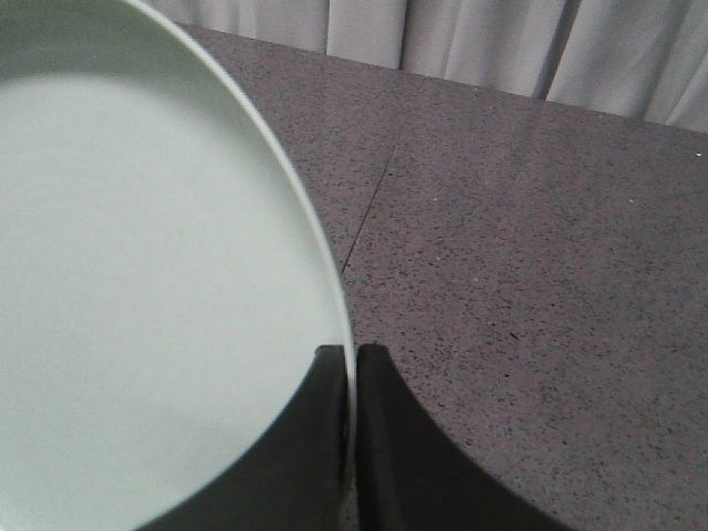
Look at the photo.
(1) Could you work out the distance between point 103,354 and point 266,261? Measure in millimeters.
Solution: 57 mm
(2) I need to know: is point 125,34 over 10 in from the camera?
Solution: no
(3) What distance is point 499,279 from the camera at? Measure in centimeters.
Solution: 40.2 cm
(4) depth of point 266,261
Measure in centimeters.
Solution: 13.2 cm
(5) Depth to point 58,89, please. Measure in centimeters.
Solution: 14.2 cm
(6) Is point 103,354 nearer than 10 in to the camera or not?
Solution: yes
